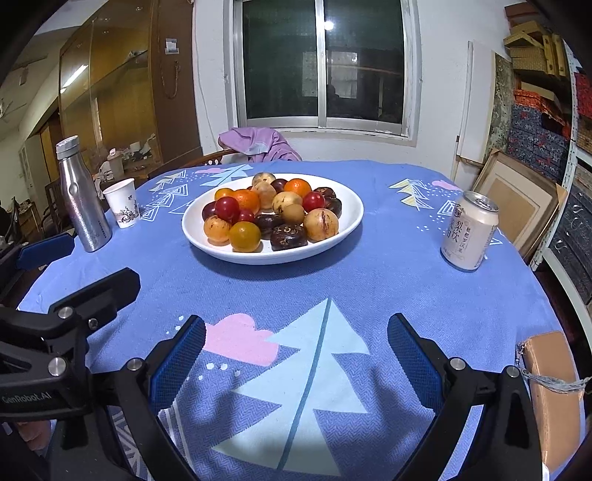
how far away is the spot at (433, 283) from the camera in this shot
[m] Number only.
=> 0.231
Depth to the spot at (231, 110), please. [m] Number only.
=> 1.241
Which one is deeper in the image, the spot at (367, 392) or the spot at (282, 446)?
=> spot at (367, 392)
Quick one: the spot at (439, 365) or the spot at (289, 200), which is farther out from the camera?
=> spot at (289, 200)
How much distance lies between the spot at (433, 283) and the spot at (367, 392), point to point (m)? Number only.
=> 0.154
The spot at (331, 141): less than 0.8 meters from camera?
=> No.
